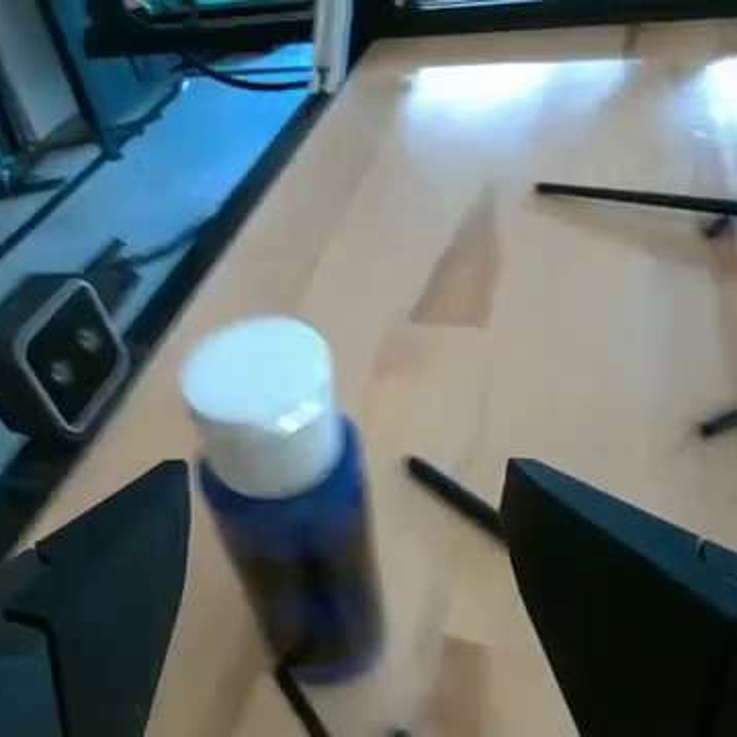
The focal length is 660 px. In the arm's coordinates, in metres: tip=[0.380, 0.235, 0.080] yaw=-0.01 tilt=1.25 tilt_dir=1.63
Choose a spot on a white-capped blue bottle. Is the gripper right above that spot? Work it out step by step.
White-capped blue bottle: at (283, 484)
Going straight down, the gripper lands at: (405, 711)
Gap right in the picture ≈ -0.014 m
Gap up in the picture ≈ 0.007 m
Picture right, in the arm's axes = (cos(yaw), sin(yaw)) = (cos(-0.01), sin(-0.01)) = (1.000, -0.010)
Picture up, in the arm's axes = (-sin(yaw), cos(yaw)) = (0.010, 1.000)
Move = gap right * picture right + gap up * picture up = -0.014 * (1.000, -0.010) + 0.007 * (0.010, 1.000) = (-0.014, 0.007) m
Goal = tip + move = (0.380, 0.235) + (-0.014, 0.007) = (0.366, 0.242) m
Distance to move = sqrt((-0.014)^2 + 0.007^2) = 0.016 m
Lined up (within 0.02 m)? 0.016 < 0.02, so yes
